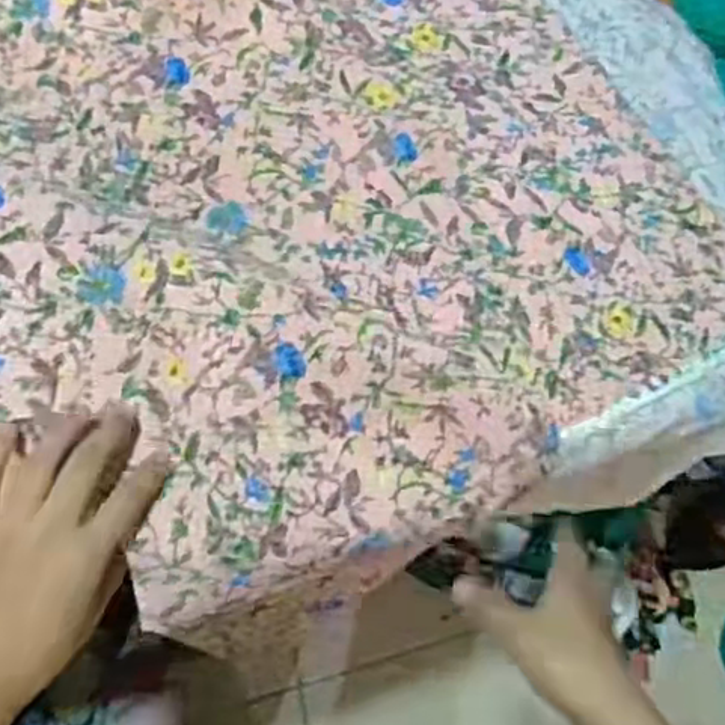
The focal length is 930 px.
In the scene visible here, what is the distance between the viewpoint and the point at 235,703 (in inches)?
46.06

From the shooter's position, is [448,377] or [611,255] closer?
[448,377]

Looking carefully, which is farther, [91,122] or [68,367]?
[91,122]

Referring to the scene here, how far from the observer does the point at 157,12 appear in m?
0.66

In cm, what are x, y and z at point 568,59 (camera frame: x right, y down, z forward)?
(16.3, -23.9, 69.5)

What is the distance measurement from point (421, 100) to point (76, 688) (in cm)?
85.0

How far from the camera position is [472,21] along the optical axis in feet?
2.30

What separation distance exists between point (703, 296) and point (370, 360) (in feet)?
0.82

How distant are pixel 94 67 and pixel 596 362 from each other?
1.340 ft

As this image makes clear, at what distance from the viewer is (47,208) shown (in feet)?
1.87

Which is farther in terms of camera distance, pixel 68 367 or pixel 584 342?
pixel 584 342

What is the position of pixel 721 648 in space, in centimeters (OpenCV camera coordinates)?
(46.4, 36.1, 124.3)

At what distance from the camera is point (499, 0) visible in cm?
70.7

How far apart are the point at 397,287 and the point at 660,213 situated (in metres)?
0.21

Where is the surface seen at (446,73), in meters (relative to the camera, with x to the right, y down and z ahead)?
(0.064, -0.221, 0.679)

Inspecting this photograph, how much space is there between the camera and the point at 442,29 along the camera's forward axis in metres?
0.70

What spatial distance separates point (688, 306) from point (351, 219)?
24.1 cm

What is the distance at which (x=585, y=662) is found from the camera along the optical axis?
49.0 cm

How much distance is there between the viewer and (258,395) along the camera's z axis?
567 mm

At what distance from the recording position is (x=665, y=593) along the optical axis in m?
1.26

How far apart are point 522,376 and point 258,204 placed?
21.1cm
